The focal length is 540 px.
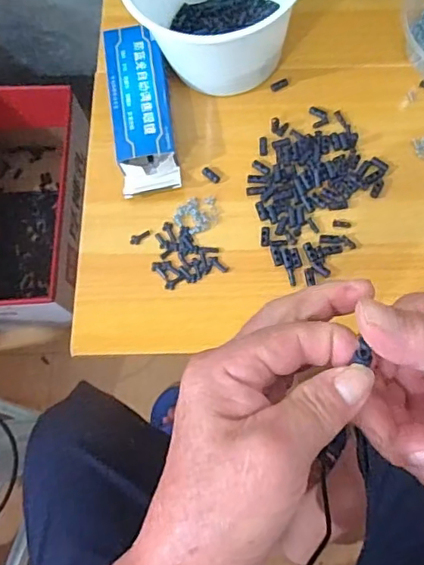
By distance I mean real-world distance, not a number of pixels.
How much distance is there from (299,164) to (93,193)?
203 millimetres

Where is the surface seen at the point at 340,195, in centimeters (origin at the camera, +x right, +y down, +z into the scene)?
(12.3, -8.3, 50.8)

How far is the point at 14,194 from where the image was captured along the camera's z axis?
3.464ft

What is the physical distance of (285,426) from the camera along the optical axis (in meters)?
0.219

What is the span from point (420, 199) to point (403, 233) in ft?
0.125

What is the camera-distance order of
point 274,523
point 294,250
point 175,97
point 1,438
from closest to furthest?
point 274,523 < point 294,250 < point 175,97 < point 1,438

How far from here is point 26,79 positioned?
102.2 centimetres

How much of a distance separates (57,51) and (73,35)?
0.052 meters

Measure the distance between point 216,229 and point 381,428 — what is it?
305 mm

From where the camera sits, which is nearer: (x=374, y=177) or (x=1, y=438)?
(x=374, y=177)

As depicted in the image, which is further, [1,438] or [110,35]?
[1,438]

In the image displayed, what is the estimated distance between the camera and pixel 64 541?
0.470 metres

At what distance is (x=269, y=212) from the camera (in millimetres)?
510

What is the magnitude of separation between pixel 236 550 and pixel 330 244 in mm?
331

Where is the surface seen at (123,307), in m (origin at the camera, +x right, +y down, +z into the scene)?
(-0.081, 0.022, 0.505)

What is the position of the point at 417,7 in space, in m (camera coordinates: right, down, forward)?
(0.221, -0.295, 0.553)

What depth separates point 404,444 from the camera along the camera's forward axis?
9.43 inches

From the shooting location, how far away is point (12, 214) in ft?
3.470

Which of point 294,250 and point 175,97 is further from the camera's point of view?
point 175,97

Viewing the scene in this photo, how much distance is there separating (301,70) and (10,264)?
0.716m

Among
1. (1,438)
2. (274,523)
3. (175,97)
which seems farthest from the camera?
(1,438)

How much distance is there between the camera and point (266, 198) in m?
0.514

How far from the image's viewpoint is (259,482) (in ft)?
0.685
